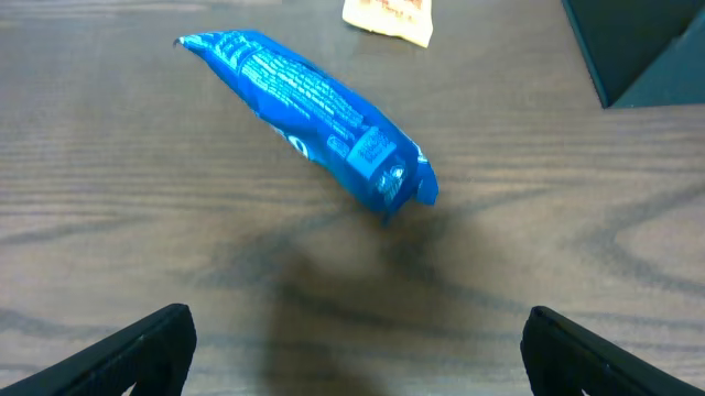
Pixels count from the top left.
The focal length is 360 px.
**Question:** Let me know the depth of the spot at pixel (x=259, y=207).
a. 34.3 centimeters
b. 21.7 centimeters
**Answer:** b.

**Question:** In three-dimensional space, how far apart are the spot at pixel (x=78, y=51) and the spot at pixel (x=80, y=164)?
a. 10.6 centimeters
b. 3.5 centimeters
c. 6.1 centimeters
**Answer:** a.

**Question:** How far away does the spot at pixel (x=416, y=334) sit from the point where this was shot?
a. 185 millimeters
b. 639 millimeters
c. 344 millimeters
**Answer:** a.

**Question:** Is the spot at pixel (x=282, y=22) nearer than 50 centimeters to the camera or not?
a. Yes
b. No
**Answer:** a.

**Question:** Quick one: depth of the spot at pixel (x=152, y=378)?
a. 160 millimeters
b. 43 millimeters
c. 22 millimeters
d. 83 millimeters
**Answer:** d.

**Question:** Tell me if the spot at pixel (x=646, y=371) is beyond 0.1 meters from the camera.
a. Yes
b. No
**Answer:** b.

